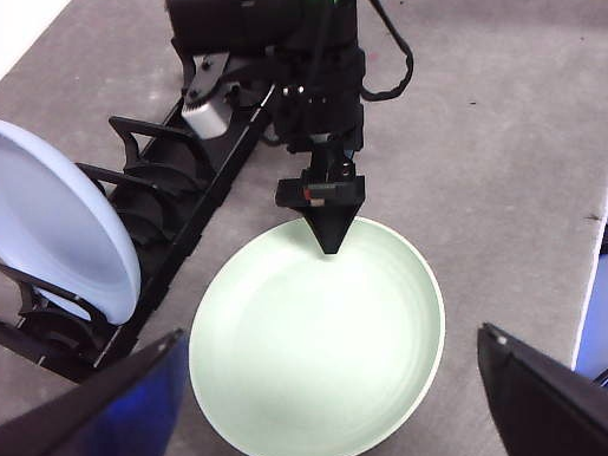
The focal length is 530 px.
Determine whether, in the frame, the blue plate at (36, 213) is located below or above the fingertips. Above
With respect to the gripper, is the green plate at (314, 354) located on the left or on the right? Left
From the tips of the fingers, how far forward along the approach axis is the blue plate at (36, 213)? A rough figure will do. ~32 centimetres
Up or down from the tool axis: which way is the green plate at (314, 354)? Down
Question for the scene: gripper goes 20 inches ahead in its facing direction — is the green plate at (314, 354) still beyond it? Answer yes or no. No
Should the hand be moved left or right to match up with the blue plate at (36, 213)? Left
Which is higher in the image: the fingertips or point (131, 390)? The fingertips
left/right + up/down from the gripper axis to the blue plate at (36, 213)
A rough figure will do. Left by 25 centimetres; down by 7 centimetres
